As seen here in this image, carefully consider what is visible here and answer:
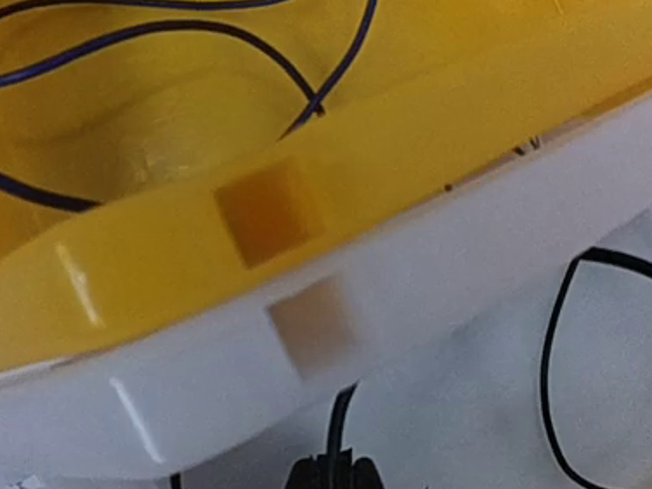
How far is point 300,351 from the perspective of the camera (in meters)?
0.045

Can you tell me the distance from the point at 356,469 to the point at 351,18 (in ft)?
0.315

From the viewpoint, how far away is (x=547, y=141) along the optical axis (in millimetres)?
54

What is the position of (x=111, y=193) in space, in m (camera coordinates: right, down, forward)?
(-0.043, -0.010, 0.112)

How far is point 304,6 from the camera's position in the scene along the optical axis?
0.414ft

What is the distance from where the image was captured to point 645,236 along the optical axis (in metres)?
0.151

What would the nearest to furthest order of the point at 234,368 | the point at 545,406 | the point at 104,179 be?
the point at 234,368 < the point at 104,179 < the point at 545,406

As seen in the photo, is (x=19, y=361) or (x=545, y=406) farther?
(x=545, y=406)

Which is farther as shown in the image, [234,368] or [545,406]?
[545,406]

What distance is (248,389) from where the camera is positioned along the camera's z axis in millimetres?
44

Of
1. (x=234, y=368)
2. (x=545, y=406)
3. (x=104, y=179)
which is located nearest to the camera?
(x=234, y=368)

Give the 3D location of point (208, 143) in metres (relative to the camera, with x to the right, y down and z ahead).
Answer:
(-0.024, -0.021, 0.118)

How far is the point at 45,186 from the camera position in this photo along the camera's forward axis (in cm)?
10.8

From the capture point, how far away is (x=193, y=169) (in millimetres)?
117

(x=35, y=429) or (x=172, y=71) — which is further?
(x=172, y=71)

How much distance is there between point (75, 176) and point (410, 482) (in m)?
0.098

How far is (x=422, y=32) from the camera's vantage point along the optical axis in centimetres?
13.4

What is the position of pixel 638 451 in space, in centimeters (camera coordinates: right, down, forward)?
(8.8, 6.1, 14.6)

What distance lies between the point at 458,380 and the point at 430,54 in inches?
3.02

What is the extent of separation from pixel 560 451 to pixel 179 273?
5.13 inches

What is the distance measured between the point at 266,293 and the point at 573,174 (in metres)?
0.031

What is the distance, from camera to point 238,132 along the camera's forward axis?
0.393 ft

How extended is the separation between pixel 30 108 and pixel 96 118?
0.047 ft
